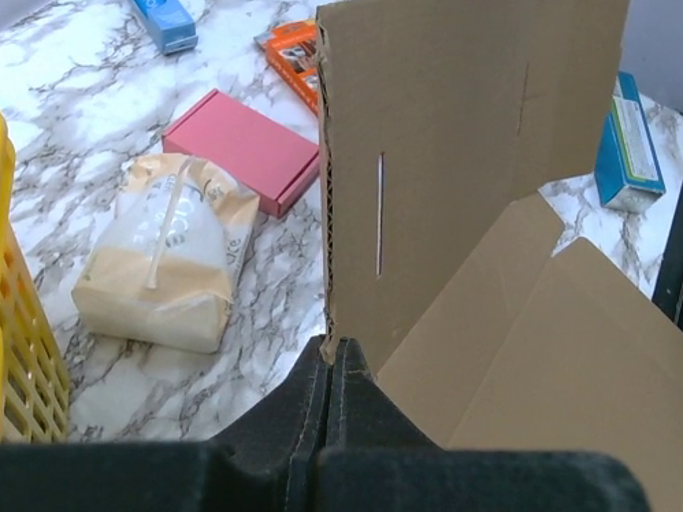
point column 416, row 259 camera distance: 30.7 centimetres
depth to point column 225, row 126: 51.0 centimetres
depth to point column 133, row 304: 36.7 centimetres
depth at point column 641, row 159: 56.4 centimetres
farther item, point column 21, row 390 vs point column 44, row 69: point column 44, row 69
